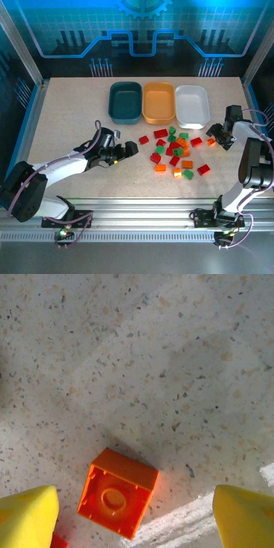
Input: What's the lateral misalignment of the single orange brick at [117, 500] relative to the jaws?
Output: left: 0.8cm
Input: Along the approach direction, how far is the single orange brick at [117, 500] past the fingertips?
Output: 1.2cm
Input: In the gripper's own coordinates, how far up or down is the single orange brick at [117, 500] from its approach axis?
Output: down: 1.6cm
